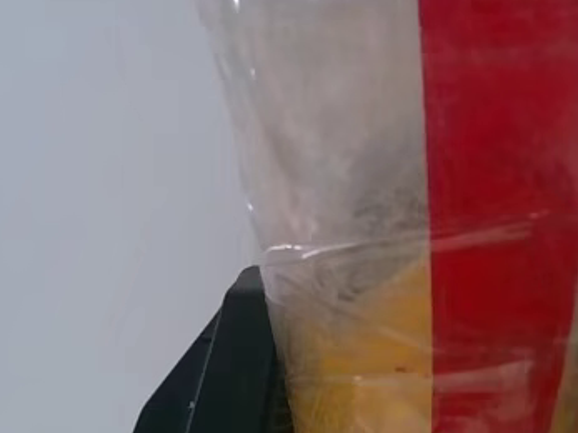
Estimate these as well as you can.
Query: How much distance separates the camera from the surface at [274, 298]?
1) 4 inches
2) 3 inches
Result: 2
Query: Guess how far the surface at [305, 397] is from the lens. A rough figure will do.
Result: 3 inches
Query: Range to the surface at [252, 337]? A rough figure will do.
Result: 3 inches
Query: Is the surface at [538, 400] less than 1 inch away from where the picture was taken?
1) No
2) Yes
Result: 1
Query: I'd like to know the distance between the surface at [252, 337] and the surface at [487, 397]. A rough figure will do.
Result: 1 inch
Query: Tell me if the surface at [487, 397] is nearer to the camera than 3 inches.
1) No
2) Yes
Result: 2
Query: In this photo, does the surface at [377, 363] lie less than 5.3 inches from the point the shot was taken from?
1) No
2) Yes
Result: 2
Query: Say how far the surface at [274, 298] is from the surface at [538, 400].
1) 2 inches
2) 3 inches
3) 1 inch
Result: 3
